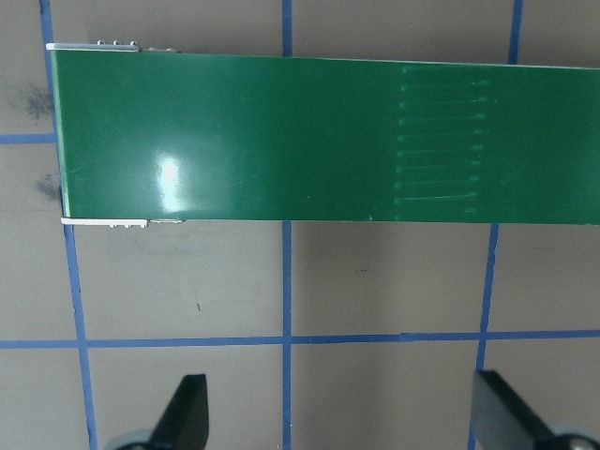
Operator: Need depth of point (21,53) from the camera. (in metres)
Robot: 0.440 m.
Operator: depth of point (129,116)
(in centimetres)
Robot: 39.5 cm.
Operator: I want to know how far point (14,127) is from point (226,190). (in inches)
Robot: 9.7 in.
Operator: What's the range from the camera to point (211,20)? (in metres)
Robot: 0.443 m.
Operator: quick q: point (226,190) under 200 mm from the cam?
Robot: Nope.
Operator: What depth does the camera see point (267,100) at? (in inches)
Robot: 15.7 in.
